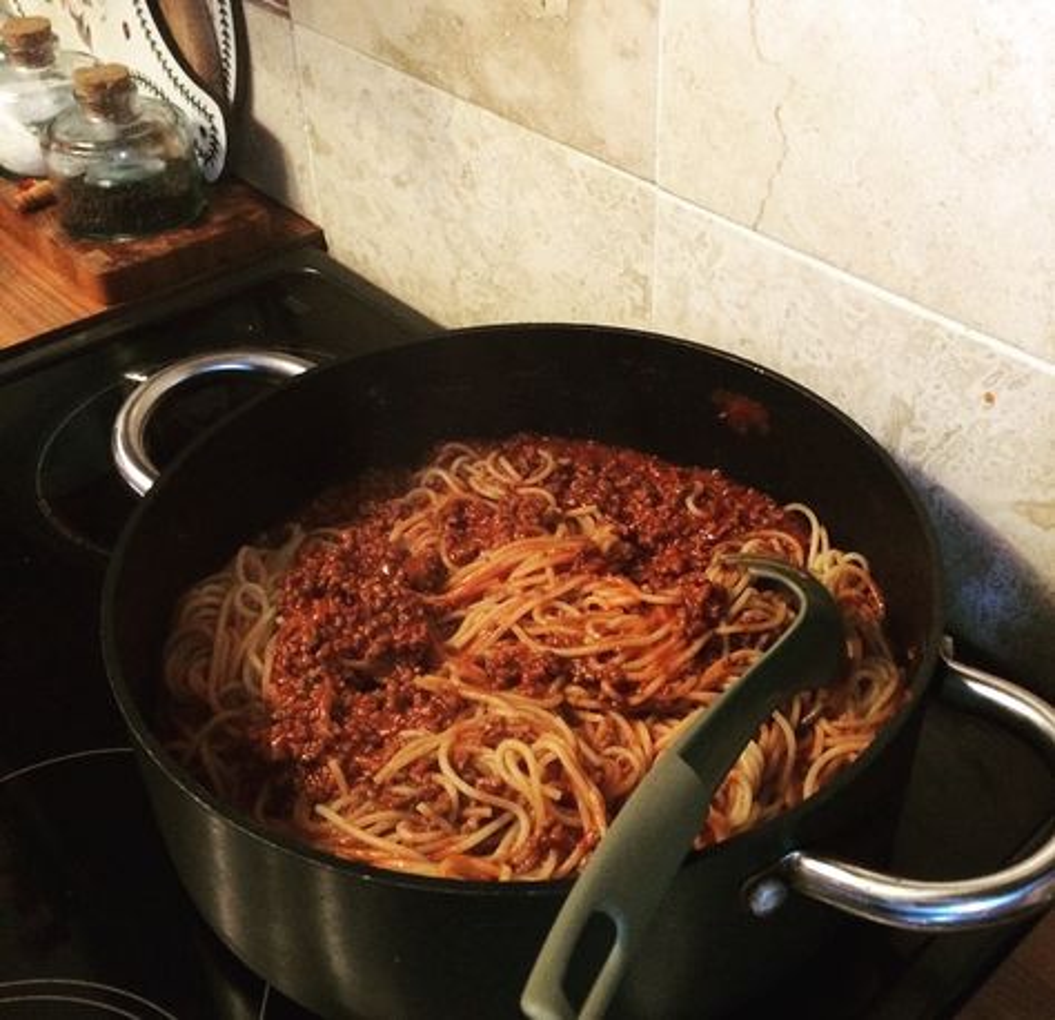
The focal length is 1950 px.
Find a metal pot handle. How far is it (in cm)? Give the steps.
Pixel: (168, 381)
Opposite edges: (112, 450), (274, 350)
Size in pixels = sqrt((274 - 112)^2 + (450 - 350)^2) = 190 px
Actual size: about 8.0 cm
Depth = focal length * actual size / size in pixels = 1950 * 8.0 / 190 = 82.1 cm
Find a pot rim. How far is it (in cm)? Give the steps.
Pixel: (561, 885)
Opposite edges: (114, 684), (935, 564)
Size in pixels = sqrt((935 - 114)^2 + (684 - 564)^2) = 830 px
Actual size: about 27.8 cm
Depth = focal length * actual size / size in pixels = 1950 * 27.8 / 830 = 65.3 cm
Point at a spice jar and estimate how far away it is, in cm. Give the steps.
Pixel: (121, 159)
Opposite edges: (79, 70), (154, 232)
Size in pixels = sqrt((154 - 79)^2 + (232 - 70)^2) = 179 px
Actual size: about 9.3 cm
Depth = focal length * actual size / size in pixels = 1950 * 9.3 / 179 = 101.3 cm
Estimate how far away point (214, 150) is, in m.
1.073
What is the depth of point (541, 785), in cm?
71.8
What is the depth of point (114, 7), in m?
1.091
